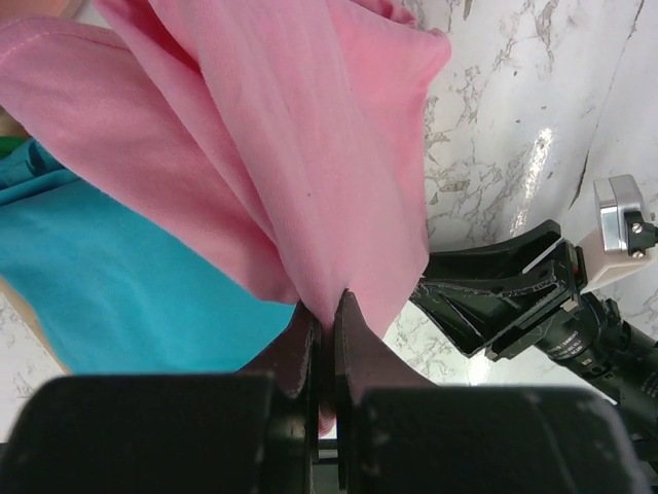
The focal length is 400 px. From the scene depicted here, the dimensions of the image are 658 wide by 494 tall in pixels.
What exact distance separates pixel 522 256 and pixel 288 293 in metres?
0.23

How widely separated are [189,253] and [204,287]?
0.03m

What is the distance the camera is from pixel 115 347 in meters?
0.27

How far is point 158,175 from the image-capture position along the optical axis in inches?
6.02

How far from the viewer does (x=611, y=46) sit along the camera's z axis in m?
0.31

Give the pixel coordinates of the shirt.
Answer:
[298, 144]

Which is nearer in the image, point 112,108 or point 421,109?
point 112,108

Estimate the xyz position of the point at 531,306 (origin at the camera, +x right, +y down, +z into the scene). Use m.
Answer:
(0.134, 0.039, 0.273)

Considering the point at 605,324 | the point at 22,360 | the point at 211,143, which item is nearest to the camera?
the point at 211,143

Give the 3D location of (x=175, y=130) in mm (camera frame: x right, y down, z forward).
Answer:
(-62, -46, 157)

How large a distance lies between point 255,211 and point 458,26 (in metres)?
0.25

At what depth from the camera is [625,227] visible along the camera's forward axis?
251mm

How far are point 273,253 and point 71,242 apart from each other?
6.26 inches

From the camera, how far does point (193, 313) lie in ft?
0.89

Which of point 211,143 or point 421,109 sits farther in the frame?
point 421,109

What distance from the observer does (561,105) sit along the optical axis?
1.071 ft

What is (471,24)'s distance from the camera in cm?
29.4

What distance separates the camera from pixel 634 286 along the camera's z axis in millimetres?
411
